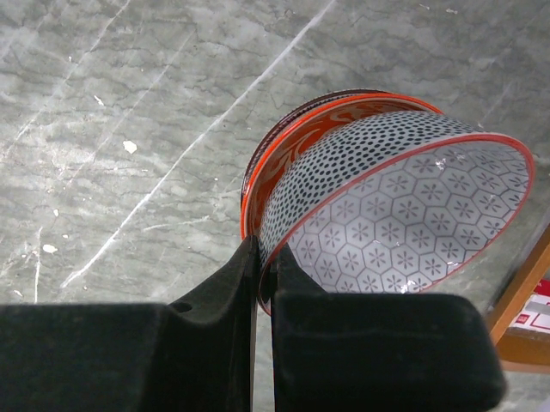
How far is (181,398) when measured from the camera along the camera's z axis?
0.144 feet

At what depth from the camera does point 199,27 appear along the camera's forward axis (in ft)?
0.598

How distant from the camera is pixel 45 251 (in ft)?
0.746

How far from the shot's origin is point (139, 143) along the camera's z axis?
0.205 m

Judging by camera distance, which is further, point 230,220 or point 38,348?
point 230,220

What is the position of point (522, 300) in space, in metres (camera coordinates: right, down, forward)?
(0.189, 0.076, 0.262)

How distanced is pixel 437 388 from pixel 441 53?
0.221 m

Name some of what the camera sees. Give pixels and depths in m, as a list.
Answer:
- orange-red bowl [273,167]: 0.142 m

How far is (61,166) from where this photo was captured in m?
0.205

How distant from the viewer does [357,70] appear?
0.202 meters

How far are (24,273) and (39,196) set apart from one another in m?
0.063

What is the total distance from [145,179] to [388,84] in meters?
0.163

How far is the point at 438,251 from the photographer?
6.98 inches

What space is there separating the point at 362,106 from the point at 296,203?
54mm

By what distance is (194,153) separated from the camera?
21.1 cm

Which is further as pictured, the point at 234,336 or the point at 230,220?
the point at 230,220

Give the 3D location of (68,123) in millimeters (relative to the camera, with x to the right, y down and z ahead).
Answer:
(-124, -47, 195)

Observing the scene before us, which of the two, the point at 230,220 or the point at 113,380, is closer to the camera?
the point at 113,380
